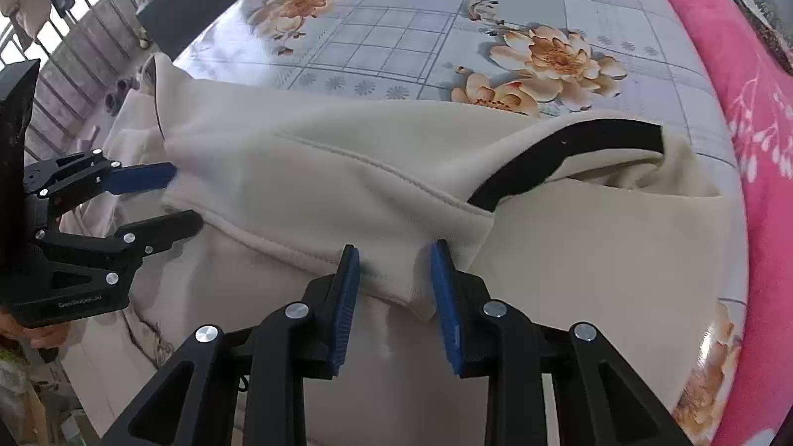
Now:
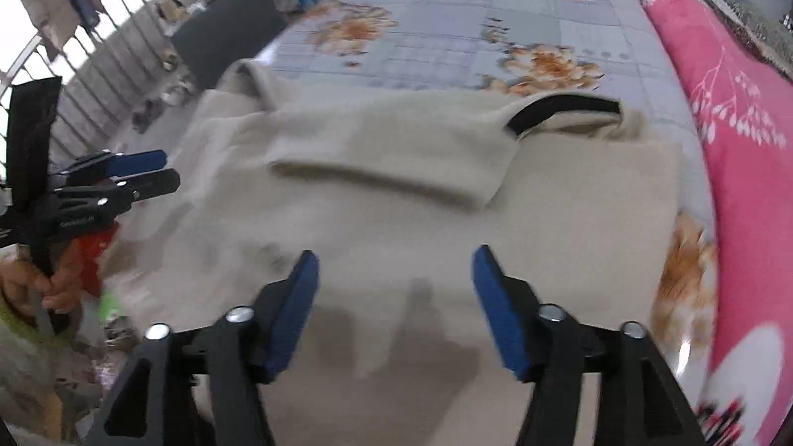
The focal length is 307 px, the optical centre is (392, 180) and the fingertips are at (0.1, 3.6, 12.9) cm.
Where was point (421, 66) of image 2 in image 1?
[373, 52]
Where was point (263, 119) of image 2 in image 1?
[160, 138]
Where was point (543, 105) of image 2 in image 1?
[554, 141]
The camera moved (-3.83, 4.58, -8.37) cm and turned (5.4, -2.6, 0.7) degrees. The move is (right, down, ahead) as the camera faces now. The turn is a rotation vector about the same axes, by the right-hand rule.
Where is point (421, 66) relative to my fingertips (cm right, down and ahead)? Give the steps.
Match in image 1: (373, 52)
Lens distortion: too large to triangulate
Depth by eye ≈ 31.7 cm
Right of the camera ≈ 3.2 cm
Down from the camera ≈ -12.4 cm
Offset = (right, down, depth) - fingertips = (3.2, -12.4, 31.7) - (0.1, 3.6, 12.9) = (3.1, -16.0, 18.8) cm
Between the fingers? no
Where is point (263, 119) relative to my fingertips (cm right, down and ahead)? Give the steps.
Match in image 1: (160, 138)
Lens distortion: too large to triangulate
Depth by eye ≈ 28.0 cm
Right of the camera ≈ -12.7 cm
Down from the camera ≈ -6.0 cm
Offset = (right, down, depth) - fingertips = (-12.7, -6.0, 28.0) - (0.1, 3.6, 12.9) = (-12.8, -9.6, 15.1) cm
Between the fingers? no
